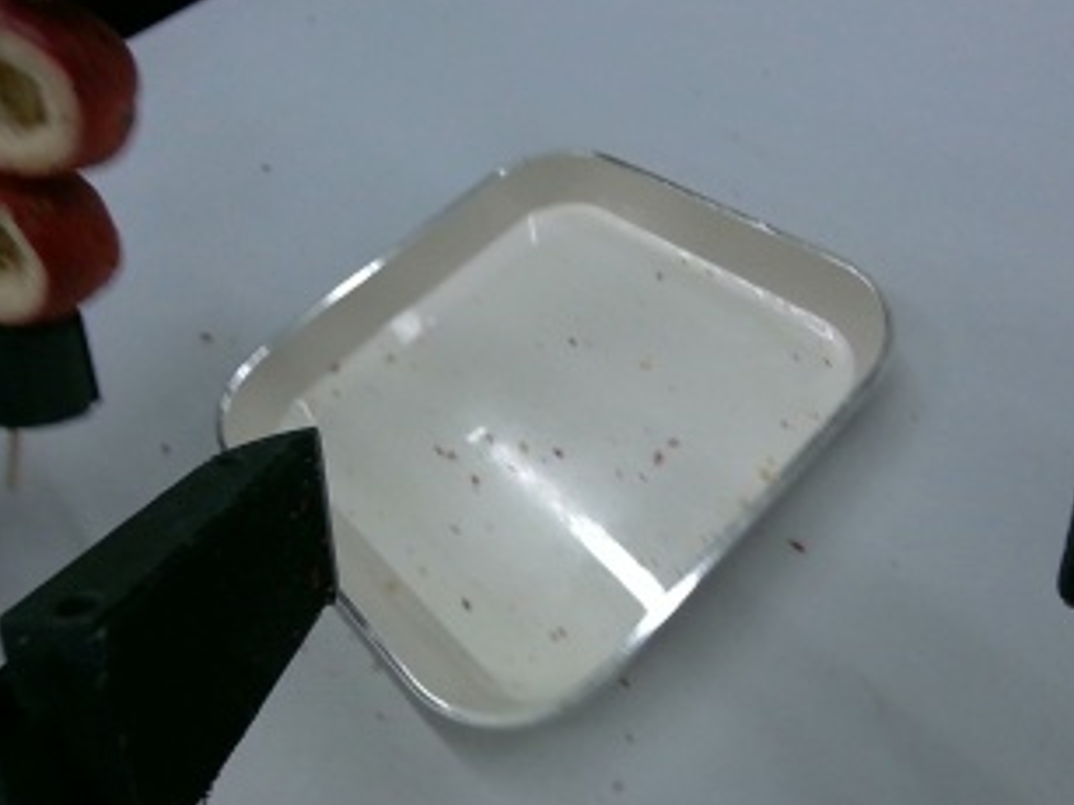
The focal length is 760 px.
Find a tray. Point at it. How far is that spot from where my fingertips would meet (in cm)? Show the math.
Where the fingertips would meet: pixel (685, 442), depth ~ 11.2 cm
Tray: pixel (837, 278), depth ~ 20.7 cm
Ahead = object depth - fingertip depth = 20.7 - 11.2 = 9.5 cm
Right of the fingertips ~ 4.9 cm
Down from the fingertips ~ -3.9 cm
Distance = sqrt(ahead**2 + right**2 + down**2) = sqrt(9.5**2 + 4.9**2 + (-3.9)**2) = 11.4 cm
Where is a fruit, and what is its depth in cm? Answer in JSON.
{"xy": [8, 243], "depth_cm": 13.7}
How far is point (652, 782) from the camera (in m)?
0.155
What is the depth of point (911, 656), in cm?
16.0
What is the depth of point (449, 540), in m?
0.196
